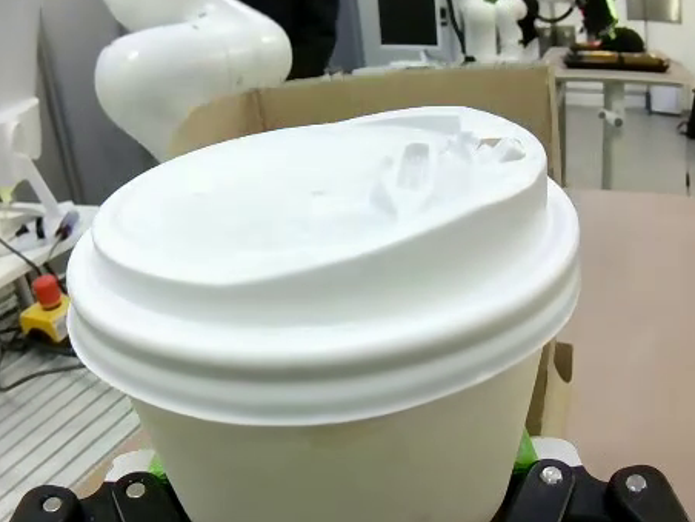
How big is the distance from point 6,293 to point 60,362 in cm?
18.6

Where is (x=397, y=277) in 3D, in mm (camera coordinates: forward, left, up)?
(64, -6, -2)

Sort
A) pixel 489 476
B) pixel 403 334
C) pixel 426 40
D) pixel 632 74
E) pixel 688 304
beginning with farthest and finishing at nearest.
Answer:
pixel 426 40, pixel 632 74, pixel 688 304, pixel 489 476, pixel 403 334

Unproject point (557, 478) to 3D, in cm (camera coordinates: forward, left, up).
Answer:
(9.7, -4.1, -4.1)

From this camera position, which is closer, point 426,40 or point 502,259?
point 502,259

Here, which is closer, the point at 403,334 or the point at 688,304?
the point at 403,334

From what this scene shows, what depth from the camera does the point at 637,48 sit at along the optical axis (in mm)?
1775

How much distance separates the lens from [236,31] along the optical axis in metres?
0.590

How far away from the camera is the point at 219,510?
83 millimetres

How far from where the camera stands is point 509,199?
6.9 cm

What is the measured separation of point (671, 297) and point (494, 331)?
1.478 feet

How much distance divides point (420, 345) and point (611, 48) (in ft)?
7.077

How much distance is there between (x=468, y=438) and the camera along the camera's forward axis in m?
0.077

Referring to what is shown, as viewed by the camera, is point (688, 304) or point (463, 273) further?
point (688, 304)

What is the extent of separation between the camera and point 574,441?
0.999 ft

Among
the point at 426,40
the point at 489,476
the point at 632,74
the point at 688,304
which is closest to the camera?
the point at 489,476

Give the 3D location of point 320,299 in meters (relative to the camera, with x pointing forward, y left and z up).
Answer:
(0.064, 0.003, -0.004)

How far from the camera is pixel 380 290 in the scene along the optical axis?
2.53 inches

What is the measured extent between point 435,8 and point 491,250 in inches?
114.54

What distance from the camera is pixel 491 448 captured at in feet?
0.271

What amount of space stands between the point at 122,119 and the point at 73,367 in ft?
1.159

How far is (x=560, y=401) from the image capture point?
20.7 centimetres
